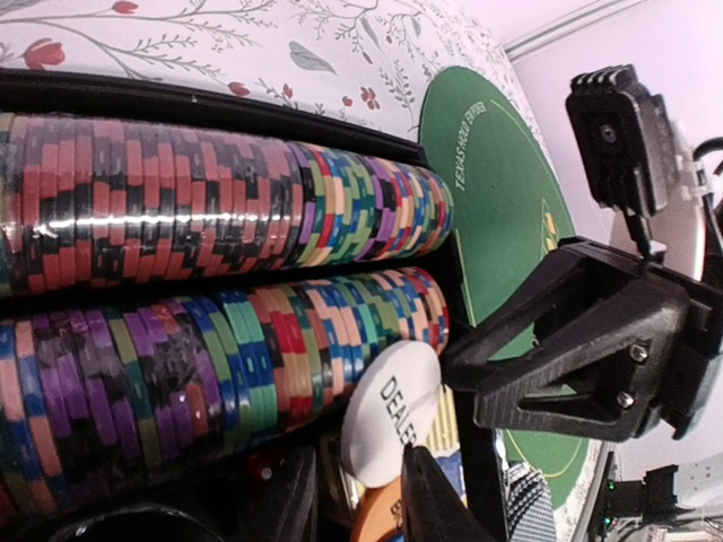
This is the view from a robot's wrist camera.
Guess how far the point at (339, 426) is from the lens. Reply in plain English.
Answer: 102mm, roughly.
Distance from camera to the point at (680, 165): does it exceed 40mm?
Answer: yep
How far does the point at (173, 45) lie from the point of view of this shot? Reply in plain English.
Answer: 123mm from the camera.
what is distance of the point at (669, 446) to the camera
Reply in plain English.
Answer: 516mm, roughly.
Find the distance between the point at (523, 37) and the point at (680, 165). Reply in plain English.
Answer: That's roughly 638mm.
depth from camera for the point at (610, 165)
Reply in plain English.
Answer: That's 119mm.
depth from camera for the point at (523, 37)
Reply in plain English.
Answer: Roughly 578mm.
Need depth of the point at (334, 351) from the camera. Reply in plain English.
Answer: 92mm.
